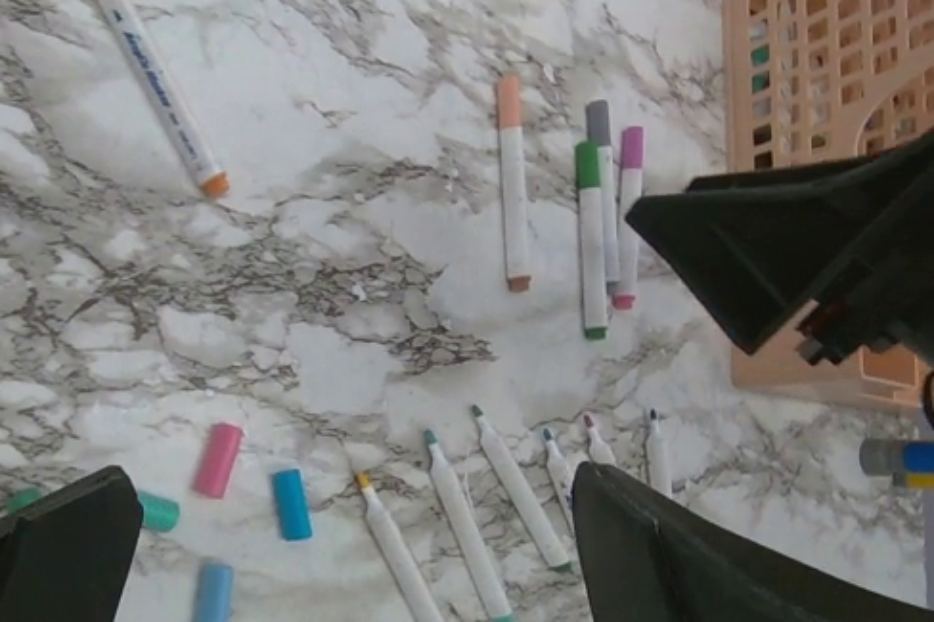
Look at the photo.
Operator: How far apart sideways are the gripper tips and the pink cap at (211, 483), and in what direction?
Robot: 0.066 m to the left
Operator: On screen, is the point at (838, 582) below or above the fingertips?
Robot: below
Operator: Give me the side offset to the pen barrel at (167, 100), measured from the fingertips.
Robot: 0.083 m to the left
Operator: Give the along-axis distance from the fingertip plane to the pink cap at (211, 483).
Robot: 0.088 m
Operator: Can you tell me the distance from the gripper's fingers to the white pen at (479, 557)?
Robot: 0.252 m
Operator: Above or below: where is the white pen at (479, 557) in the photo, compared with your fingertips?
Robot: below
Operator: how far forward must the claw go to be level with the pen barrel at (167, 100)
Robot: 0.209 m
